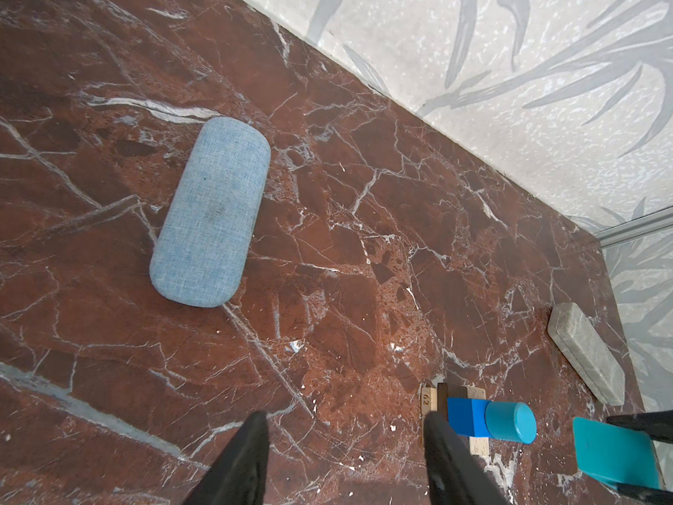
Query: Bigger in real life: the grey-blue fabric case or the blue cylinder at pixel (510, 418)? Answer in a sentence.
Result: The bigger of the two, the grey-blue fabric case or the blue cylinder at pixel (510, 418), is the grey-blue fabric case.
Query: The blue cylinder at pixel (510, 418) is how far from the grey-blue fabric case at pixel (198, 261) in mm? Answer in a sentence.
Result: The Euclidean distance from the grey-blue fabric case at pixel (198, 261) to the blue cylinder at pixel (510, 418) measures 278 mm.
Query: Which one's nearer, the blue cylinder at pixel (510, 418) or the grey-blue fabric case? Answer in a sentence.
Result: Of the grey-blue fabric case and the blue cylinder at pixel (510, 418), the one nearer the lens is the grey-blue fabric case.
